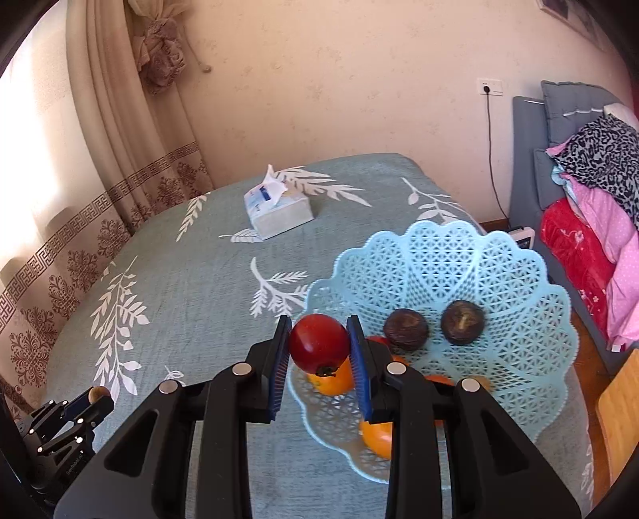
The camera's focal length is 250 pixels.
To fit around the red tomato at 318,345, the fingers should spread 0.028 m.
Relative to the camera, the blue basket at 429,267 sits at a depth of 0.222 m.
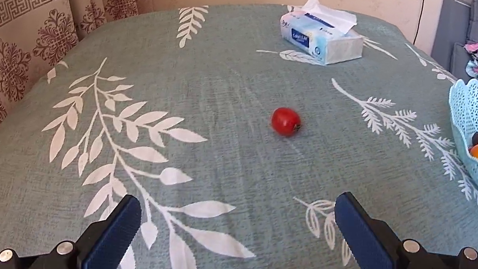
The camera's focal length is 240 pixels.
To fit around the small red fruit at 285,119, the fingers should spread 0.029 m.
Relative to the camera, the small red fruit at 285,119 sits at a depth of 0.231 m.
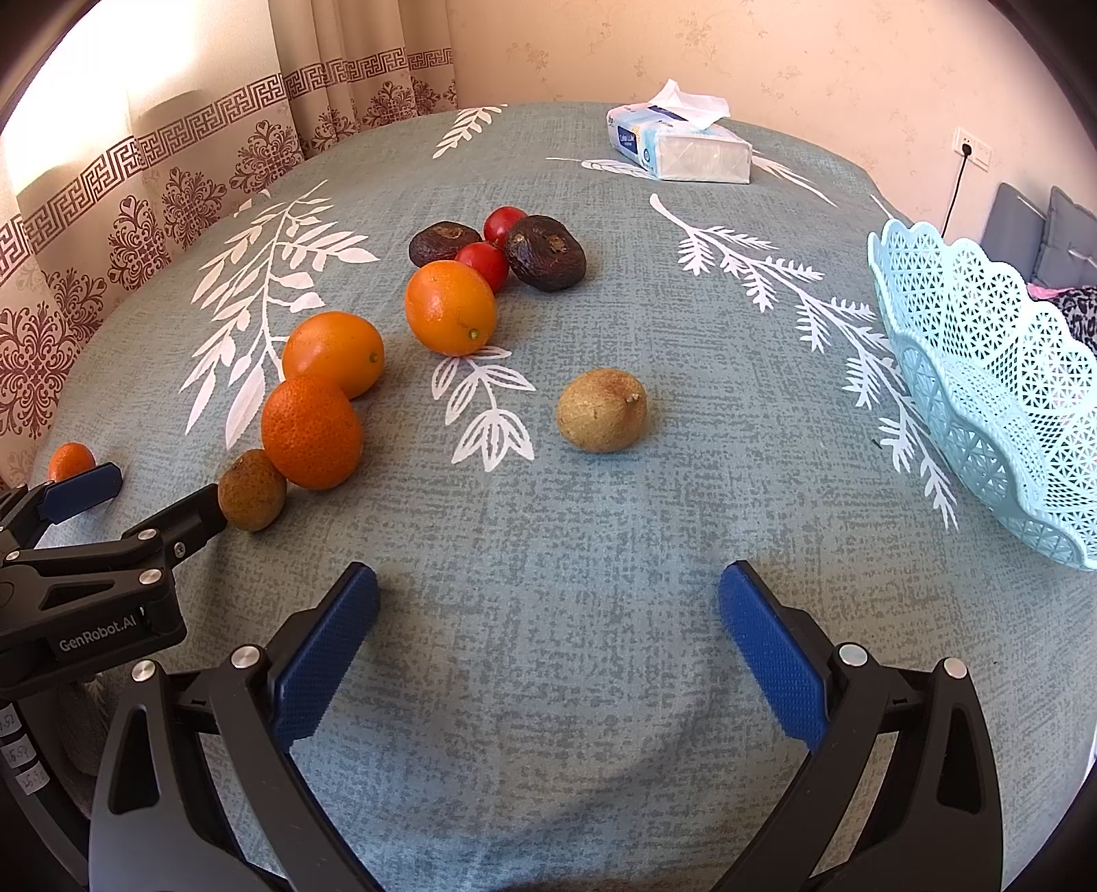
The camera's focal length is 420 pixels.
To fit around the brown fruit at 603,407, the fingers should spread 0.028 m.
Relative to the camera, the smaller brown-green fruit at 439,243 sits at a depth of 0.195 m.
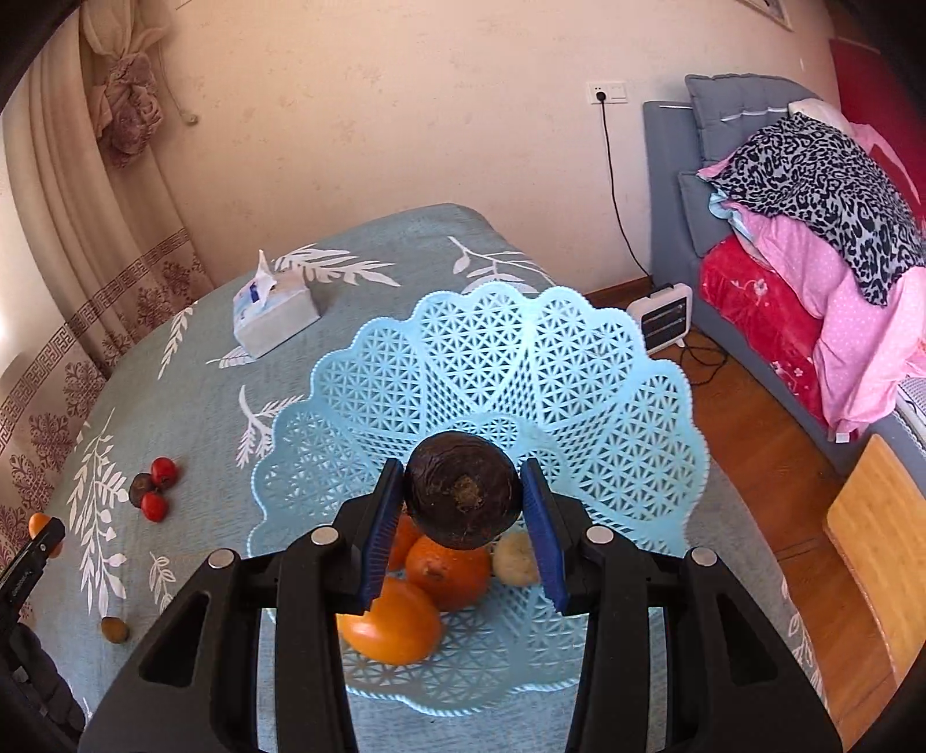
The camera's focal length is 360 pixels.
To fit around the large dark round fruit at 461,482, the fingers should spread 0.038 m.
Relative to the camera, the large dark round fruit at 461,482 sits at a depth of 0.112 m.
